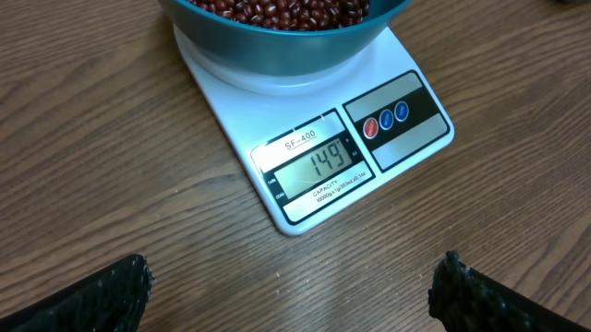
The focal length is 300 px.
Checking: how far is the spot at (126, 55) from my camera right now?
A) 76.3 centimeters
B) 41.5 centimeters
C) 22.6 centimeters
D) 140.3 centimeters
C)
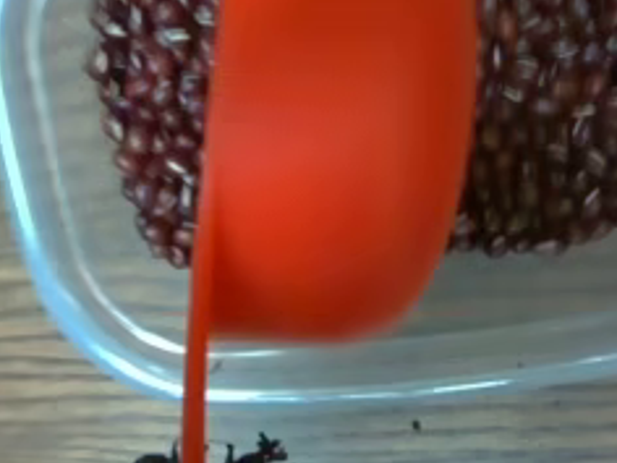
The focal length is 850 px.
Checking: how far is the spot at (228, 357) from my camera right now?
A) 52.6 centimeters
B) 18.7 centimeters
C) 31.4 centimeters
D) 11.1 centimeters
B)
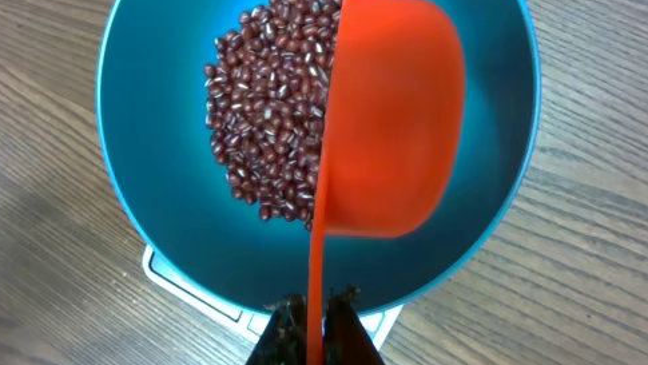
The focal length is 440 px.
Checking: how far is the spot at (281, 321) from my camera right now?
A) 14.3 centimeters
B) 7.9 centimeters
B)
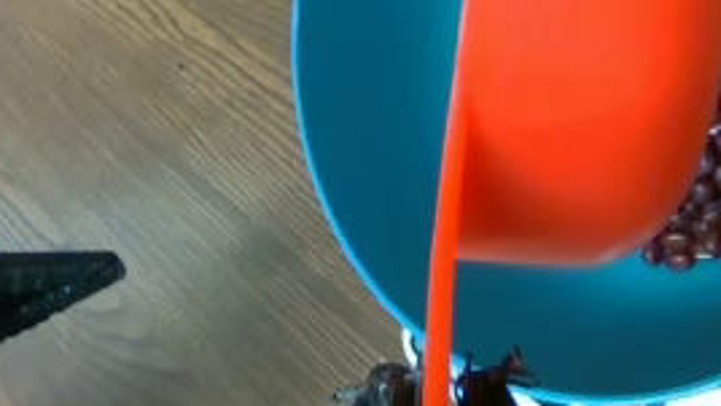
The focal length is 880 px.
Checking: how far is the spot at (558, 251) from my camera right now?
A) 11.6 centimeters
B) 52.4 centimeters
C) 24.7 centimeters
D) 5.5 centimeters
A)
